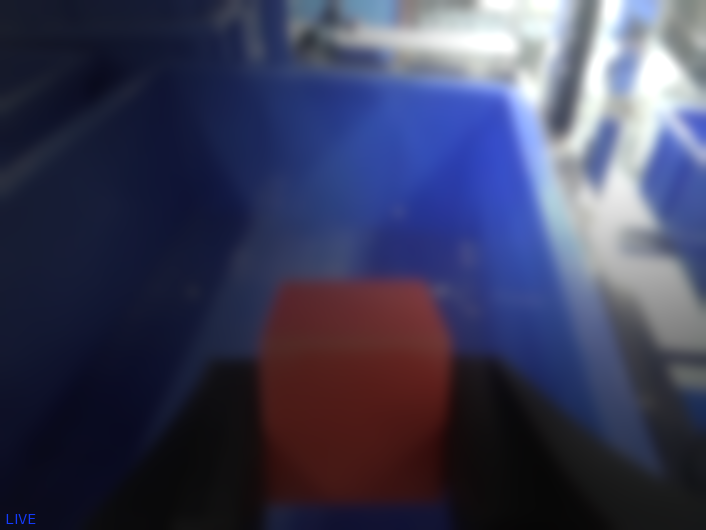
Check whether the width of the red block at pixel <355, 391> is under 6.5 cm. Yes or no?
yes
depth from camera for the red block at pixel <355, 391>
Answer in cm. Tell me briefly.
The distance from the camera to the red block at pixel <355, 391> is 9.9 cm.
